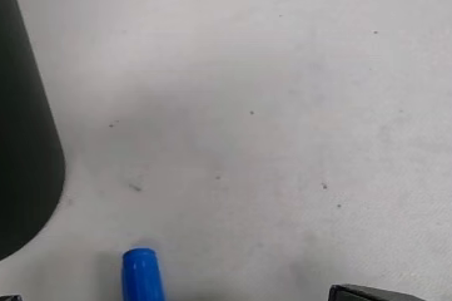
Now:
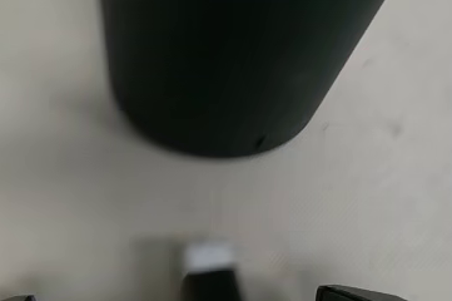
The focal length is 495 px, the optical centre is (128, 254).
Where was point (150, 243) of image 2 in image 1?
out of view
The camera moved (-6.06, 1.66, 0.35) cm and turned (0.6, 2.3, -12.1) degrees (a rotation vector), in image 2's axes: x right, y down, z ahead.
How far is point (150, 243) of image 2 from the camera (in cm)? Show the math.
In image 1: out of view, so can't triangulate
Estimated depth ≈ 12.7 cm
